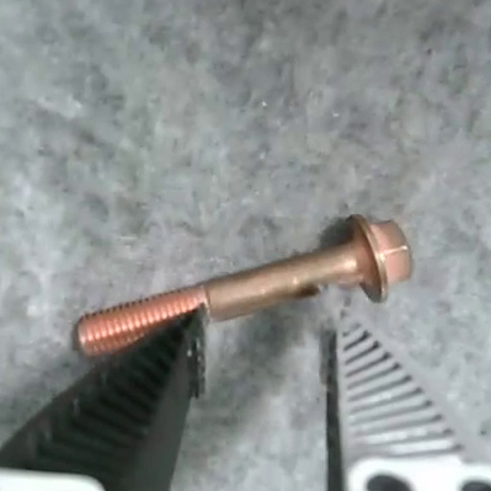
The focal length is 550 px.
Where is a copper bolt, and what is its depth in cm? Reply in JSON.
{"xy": [373, 260], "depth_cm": 12.1}
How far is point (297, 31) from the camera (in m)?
0.105
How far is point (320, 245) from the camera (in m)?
0.127
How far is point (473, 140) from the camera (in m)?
0.127
